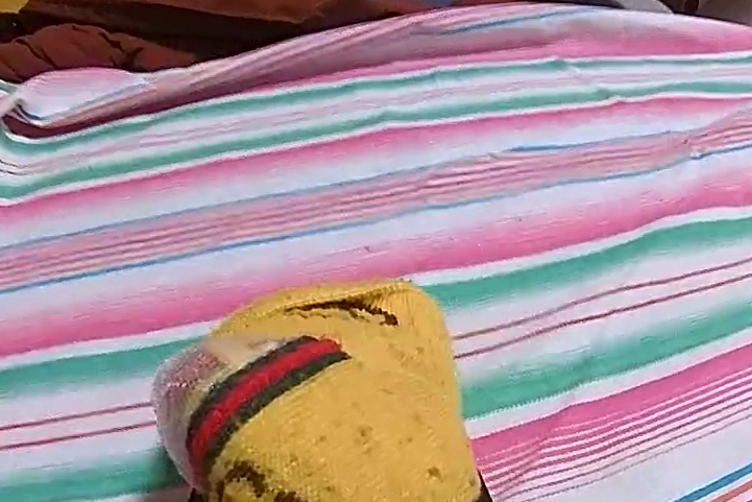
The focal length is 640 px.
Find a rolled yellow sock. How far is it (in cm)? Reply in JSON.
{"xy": [342, 474], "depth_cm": 8.6}
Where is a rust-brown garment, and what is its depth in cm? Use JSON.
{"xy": [92, 36], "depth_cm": 45.9}
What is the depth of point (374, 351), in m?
0.11
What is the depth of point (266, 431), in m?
0.09
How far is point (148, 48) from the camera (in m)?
0.46
